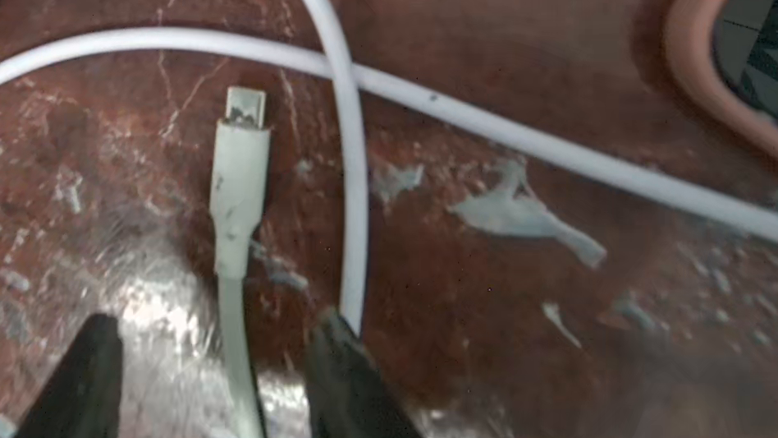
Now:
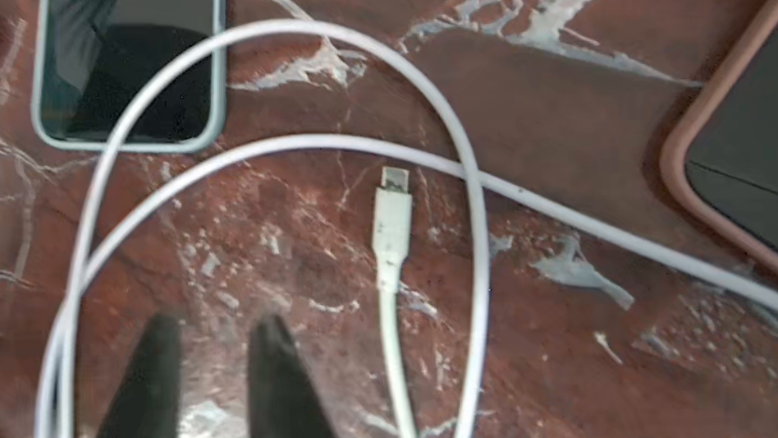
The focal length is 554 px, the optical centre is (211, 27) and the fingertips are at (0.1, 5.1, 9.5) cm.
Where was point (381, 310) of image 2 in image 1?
[220, 300]
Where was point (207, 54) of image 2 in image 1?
out of view
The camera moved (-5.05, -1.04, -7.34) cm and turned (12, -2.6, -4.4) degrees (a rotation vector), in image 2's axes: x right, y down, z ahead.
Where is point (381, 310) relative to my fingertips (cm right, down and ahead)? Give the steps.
In image 1: (220, 300)
Lens distortion: small
Corrected for the turn = (220, 300) rotated by (-12, 2.6, 4.4) degrees = (219, 465)
Disparity in x = 219 - 381 = -162 px
Pixels from centre = 219 - 211 = 8 px
Depth = (focal length · move right - pixels from centre · move ahead) / disparity = (554 · (-5.05) - 8 · (-7.34)) / (-162) = (-2797.7 - (-58.72)) / (-162) = -2738.98 / (-162) = 16.9 cm
Right of the camera ≈ 5.2 cm
Down from the camera ≈ 8.1 cm
From the fingertips = (right, down, depth) - fingertips = (5.2, 8.1, 16.9) - (0.1, 5.1, 9.5) = (5.1, 3.0, 7.4) cm
Between the fingers? no
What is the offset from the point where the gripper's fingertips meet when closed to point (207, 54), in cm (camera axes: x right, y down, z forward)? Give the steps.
In image 1: out of view, so can't triangulate
Depth ≈ 19.4 cm
Right of the camera = (x - centre x) · depth / focal length = (207 - 211) · 19.4 / 554 = -0.1 cm
Down from the camera = (y - centre y) · depth / focal length = (54 - 27) · 19.4 / 554 = 0.9 cm
From the fingertips = (right, down, depth) - fingertips = (-0.1, 0.9, 19.4) - (0.1, 5.1, 9.5) = (-0.2, -4.2, 9.9) cm
Between the fingers? no
